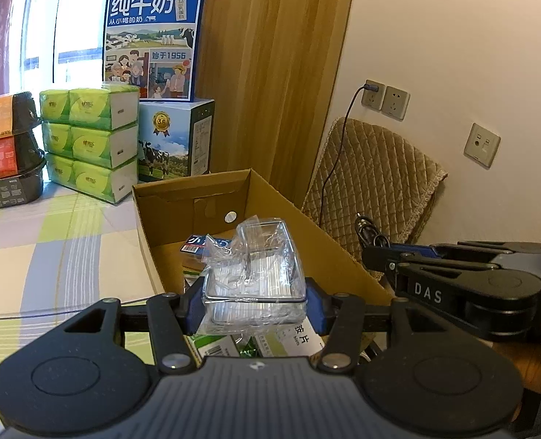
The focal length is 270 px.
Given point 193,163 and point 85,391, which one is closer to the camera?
point 85,391

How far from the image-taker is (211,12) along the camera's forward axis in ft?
1.77

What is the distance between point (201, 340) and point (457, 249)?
19.5 cm

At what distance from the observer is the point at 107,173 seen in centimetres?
48.4

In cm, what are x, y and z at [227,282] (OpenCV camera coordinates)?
(-2.2, 3.3, 13.9)

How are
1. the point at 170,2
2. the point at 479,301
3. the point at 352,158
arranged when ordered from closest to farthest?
the point at 479,301 → the point at 170,2 → the point at 352,158

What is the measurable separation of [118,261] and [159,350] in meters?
0.42

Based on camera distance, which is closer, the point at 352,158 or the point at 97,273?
the point at 97,273

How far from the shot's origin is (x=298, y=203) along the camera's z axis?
110.3 cm

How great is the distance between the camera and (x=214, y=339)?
7.25 inches

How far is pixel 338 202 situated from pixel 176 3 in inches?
28.92

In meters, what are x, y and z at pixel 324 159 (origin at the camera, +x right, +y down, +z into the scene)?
(0.182, -0.204, 0.898)

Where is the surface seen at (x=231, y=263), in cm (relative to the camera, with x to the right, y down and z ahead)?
(-2.2, 2.5, 15.1)

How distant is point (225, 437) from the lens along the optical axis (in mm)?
37

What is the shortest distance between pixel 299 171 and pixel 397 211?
449 mm

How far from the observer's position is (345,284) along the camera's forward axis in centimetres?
33.6

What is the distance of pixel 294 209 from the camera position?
39.8 cm

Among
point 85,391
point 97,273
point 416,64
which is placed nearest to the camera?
point 85,391

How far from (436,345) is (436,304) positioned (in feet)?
0.19

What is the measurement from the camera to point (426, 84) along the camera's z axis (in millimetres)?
595

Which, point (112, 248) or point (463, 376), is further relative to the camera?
point (112, 248)

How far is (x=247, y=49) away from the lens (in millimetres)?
654

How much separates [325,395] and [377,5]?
0.99 metres
